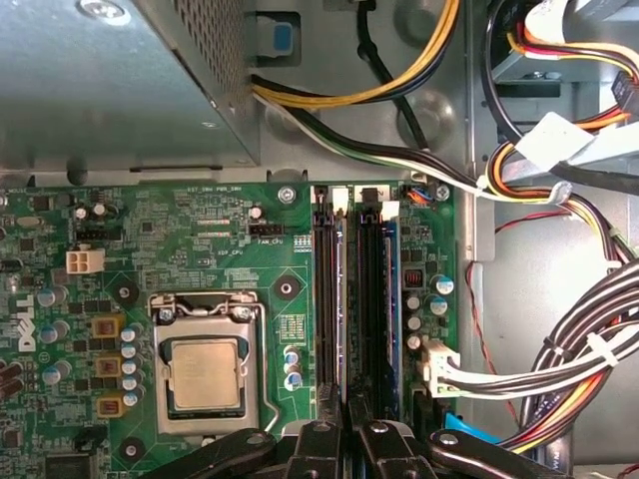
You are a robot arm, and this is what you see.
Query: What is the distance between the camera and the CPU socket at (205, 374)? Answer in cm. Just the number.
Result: 18.0
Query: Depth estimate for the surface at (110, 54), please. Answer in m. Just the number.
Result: 0.068
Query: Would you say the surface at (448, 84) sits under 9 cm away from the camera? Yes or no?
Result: no
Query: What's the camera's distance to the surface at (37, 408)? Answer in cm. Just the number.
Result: 18.4
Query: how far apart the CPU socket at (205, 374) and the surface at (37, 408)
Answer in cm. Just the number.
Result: 8.2
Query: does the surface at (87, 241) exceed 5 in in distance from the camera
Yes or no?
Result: yes
